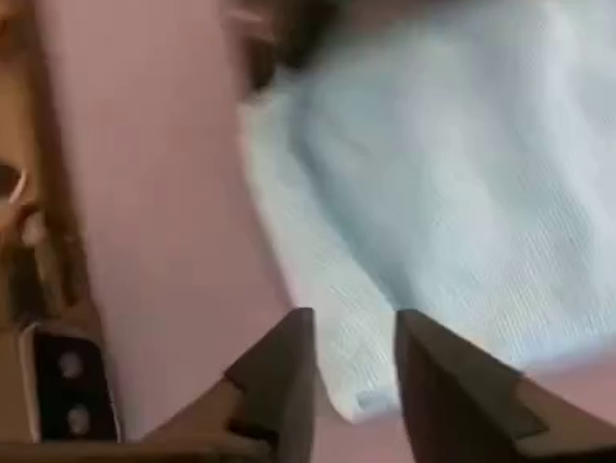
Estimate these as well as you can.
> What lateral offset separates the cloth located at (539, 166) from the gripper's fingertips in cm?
right: 8.4 centimetres
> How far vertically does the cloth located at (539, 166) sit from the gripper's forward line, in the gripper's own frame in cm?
up: 0.8 centimetres
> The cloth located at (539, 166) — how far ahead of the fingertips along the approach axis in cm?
about 11.6 centimetres
